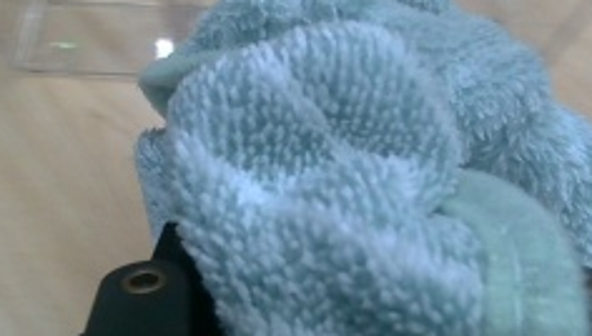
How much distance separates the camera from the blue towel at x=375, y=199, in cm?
7.4

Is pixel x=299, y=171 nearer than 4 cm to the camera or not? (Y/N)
N.

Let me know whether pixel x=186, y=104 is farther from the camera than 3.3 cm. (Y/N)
Y.

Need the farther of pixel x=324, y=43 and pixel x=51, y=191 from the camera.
pixel x=51, y=191

